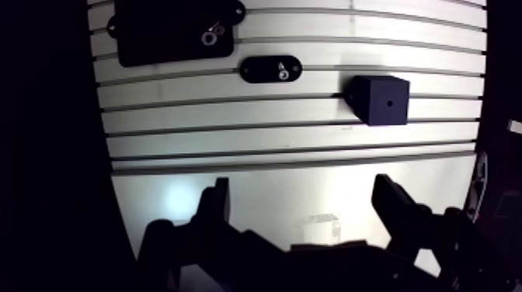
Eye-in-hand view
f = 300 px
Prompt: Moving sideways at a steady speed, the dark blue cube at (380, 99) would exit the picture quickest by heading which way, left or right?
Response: right

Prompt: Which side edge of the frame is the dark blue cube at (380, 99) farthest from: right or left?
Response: left

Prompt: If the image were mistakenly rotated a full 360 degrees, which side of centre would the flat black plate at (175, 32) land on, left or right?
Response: left

